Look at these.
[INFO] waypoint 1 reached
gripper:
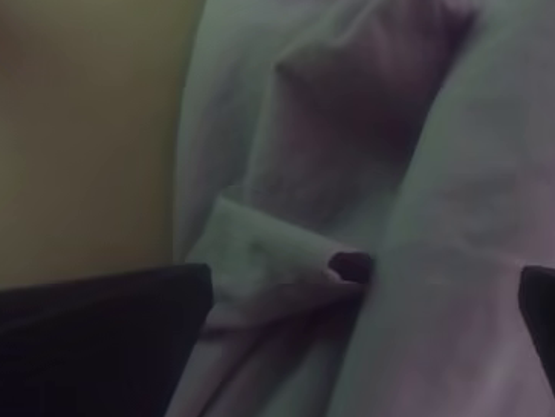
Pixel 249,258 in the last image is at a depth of 0.219 m.
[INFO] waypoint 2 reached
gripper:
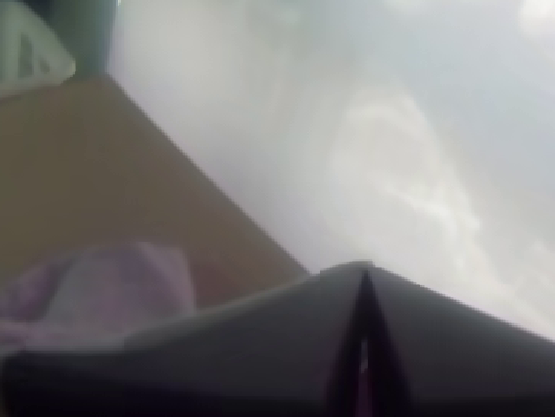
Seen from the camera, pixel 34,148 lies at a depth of 0.637 m.
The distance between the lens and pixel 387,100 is 0.668 m.
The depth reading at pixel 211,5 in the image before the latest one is 0.321 m.
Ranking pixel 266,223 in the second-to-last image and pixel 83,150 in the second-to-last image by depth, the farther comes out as pixel 83,150 in the second-to-last image.
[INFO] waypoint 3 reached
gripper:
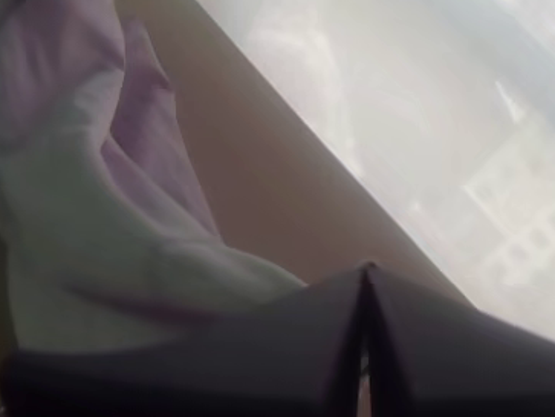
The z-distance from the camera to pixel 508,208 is 0.678 m.
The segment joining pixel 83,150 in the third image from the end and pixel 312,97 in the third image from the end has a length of 0.132 m.
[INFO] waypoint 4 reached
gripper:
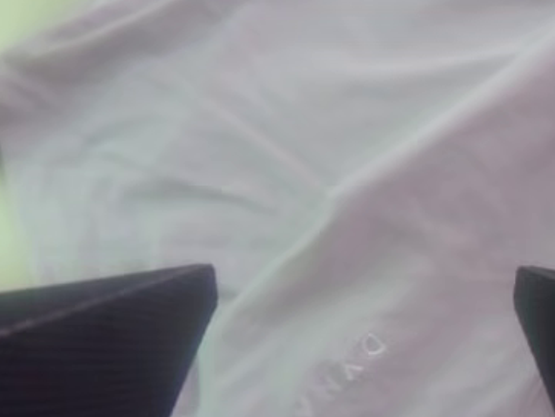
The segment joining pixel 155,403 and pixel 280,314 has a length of 0.195 m.
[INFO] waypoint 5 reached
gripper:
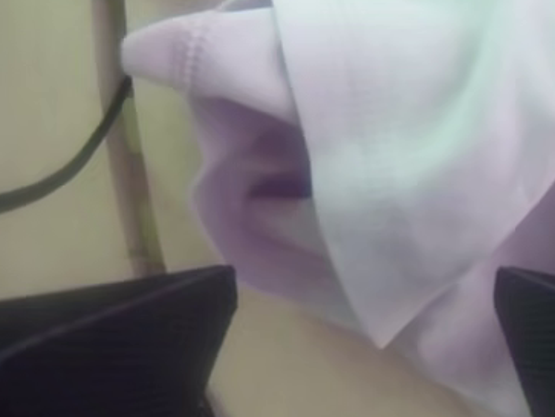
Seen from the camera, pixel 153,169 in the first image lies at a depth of 0.279 m.
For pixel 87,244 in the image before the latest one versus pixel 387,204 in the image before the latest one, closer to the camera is pixel 387,204 in the image before the latest one.
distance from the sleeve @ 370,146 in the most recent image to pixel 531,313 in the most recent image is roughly 0.047 m
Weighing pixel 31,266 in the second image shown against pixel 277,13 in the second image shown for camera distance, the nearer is pixel 31,266 in the second image shown.
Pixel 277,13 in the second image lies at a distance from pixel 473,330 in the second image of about 0.774 m.
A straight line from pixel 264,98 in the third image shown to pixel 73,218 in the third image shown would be 0.376 m long.
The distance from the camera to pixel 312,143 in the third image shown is 0.592 m.
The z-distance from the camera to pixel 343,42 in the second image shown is 0.691 m.
